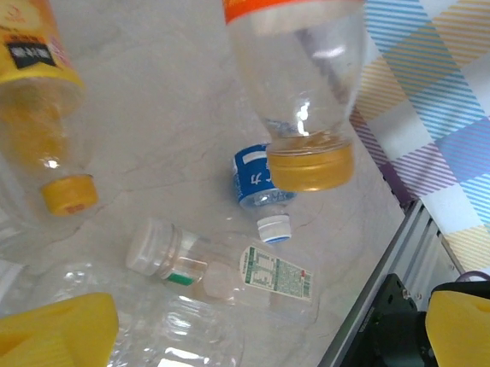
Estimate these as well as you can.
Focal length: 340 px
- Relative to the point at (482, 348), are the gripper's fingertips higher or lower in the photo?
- Higher.
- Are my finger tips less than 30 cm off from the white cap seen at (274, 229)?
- Yes.
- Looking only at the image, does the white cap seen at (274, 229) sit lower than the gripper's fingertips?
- No.
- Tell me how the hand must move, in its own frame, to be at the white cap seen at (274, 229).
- Right: 0.5 cm, then down: 10.3 cm, then forward: 19.5 cm.
